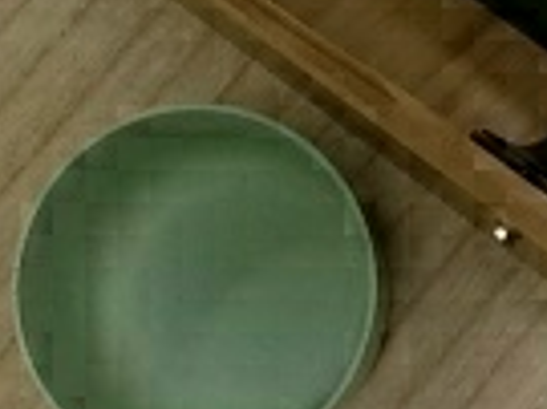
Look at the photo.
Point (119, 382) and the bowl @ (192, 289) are 39 mm apart.
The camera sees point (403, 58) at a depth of 443 mm.
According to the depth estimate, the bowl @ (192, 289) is 426 mm from the camera.
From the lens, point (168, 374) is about 423 mm away.
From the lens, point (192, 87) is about 445 mm away.
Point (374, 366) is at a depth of 416 mm.
